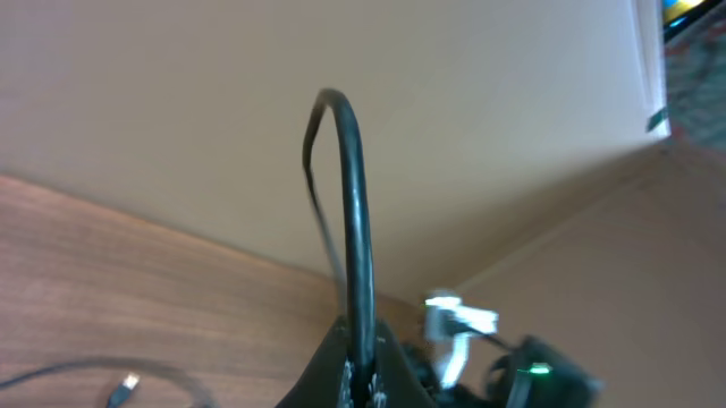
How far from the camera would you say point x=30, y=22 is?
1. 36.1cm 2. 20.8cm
1
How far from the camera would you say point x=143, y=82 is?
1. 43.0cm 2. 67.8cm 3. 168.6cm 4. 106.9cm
1
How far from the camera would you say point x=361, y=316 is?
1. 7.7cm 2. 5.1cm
1
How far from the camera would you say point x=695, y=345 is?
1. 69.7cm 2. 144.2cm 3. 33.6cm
1
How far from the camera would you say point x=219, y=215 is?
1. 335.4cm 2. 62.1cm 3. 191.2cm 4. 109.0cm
2
